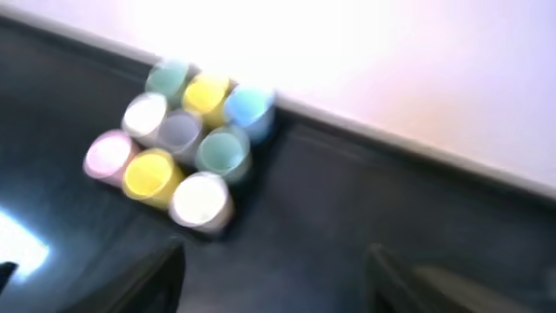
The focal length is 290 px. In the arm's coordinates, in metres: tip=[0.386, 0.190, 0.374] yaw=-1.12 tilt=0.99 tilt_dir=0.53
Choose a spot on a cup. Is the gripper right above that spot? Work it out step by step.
Cup: at (153, 176)
Where the gripper would land: (307, 296)
Offset right in the image ≈ -0.234 m
Offset up in the image ≈ 0.163 m
Image right, in the arm's axes = (cos(yaw), sin(yaw)) = (cos(-1.12), sin(-1.12)) = (0.436, -0.900)
Image up, in the arm's axes = (-sin(yaw), cos(yaw)) = (0.900, 0.436)
Move = offset right × image right + offset up × image up = -0.234 × (0.436, -0.900) + 0.163 × (0.900, 0.436) = (0.045, 0.282) m
Goal = tip + move = (0.386, 0.190) + (0.045, 0.282) = (0.431, 0.472) m
Length of the move = √(0.045² + 0.282²) = 0.286 m
Lined up (within 0.02 m)? 0.286 ≥ 0.02, so no
